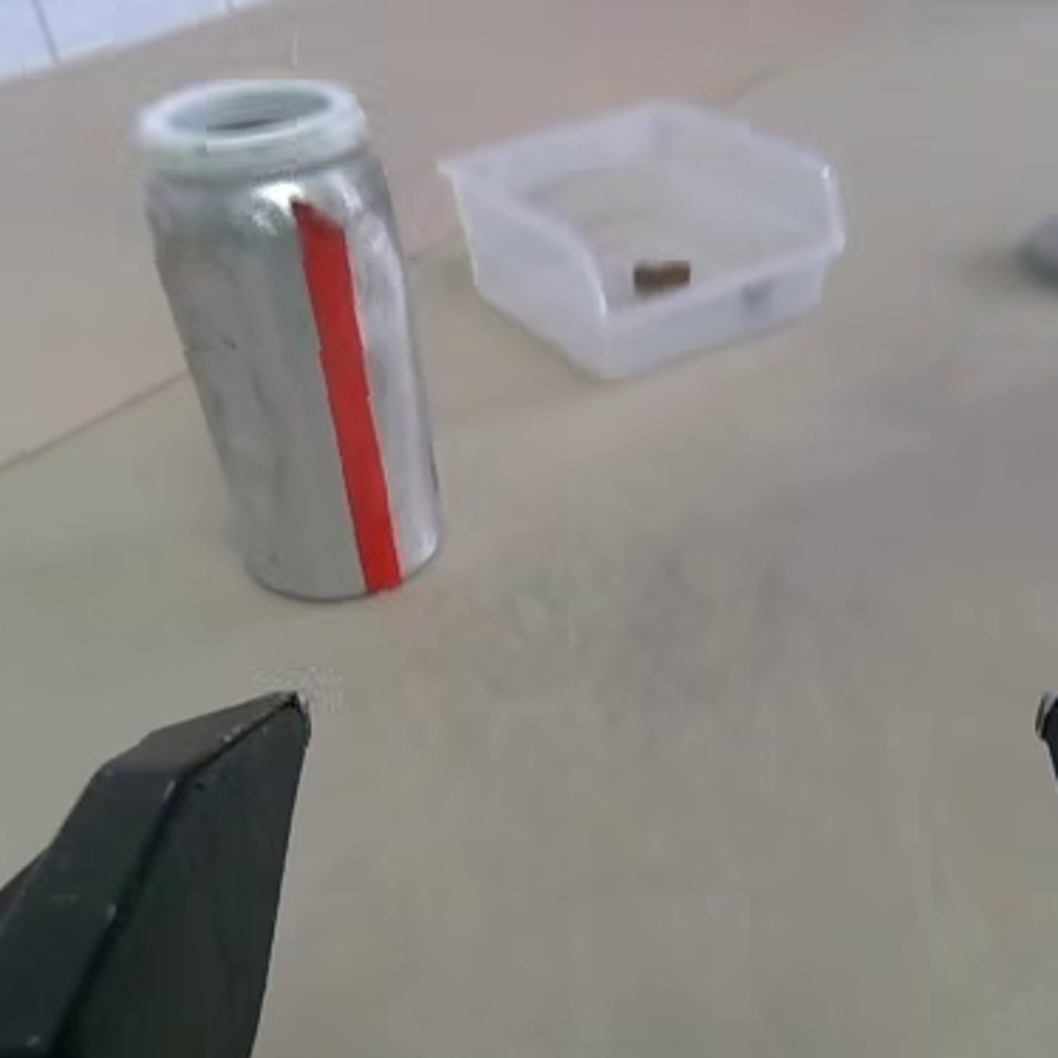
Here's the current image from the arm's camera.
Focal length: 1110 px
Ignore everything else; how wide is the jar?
About 5.5 cm
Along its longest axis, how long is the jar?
About 13.1 cm
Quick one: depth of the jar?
About 25.0 cm
